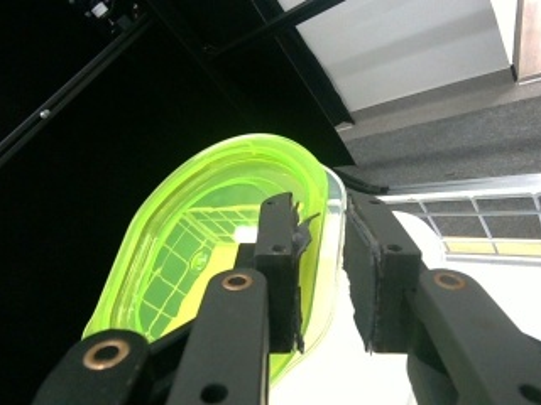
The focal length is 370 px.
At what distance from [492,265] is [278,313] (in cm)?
16.7

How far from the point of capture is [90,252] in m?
1.107

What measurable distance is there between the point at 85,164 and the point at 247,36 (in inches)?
25.76

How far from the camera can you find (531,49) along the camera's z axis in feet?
4.916

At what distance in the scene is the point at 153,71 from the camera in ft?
4.065

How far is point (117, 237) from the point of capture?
116.0 centimetres

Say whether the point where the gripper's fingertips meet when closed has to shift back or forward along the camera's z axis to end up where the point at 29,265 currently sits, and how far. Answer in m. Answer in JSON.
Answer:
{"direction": "forward", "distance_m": 0.889}

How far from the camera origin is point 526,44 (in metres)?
1.537

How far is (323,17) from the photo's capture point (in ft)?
5.475

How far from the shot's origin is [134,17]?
1.183m

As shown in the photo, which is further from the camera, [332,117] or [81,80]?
[332,117]

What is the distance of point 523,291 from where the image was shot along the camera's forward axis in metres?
0.177

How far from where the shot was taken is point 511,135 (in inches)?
50.64

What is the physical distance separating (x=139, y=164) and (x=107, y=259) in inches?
12.28

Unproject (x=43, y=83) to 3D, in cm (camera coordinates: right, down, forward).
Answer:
(-62.0, -32.6, 103.0)

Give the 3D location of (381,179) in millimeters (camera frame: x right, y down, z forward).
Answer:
(478, -98, 1561)

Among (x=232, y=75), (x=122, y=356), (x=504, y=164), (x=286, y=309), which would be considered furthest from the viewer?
(x=232, y=75)

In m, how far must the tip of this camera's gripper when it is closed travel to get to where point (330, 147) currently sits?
1.482

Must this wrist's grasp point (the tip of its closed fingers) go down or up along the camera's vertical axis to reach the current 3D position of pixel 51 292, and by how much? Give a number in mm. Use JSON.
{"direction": "down", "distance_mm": 243}

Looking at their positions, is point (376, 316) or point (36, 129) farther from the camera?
point (36, 129)

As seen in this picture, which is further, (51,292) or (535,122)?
(535,122)

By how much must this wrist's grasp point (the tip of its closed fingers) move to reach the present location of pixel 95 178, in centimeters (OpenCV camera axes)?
(-53.3, -8.0, 100.5)

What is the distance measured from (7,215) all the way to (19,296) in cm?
21.4

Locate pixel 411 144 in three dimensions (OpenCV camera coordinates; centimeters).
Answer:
(62.3, -25.7, 158.7)

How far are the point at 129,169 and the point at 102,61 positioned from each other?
1.078 feet

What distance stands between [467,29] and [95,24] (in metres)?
1.348

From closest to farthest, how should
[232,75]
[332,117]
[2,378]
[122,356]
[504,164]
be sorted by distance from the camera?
1. [122,356]
2. [2,378]
3. [504,164]
4. [232,75]
5. [332,117]
